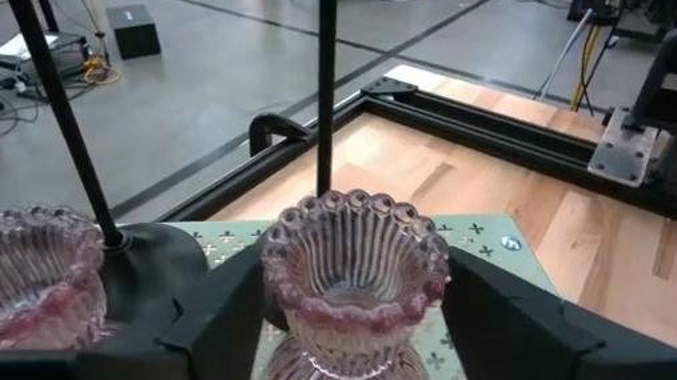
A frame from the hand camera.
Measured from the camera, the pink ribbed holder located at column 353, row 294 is 0.11 meters away.
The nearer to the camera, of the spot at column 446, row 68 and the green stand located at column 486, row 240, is the green stand located at column 486, row 240.
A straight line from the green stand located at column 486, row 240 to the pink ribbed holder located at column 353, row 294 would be 0.13 meters long.
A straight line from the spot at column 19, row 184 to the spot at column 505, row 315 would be 2.29 meters long.
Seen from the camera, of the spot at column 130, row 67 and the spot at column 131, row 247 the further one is the spot at column 130, row 67.
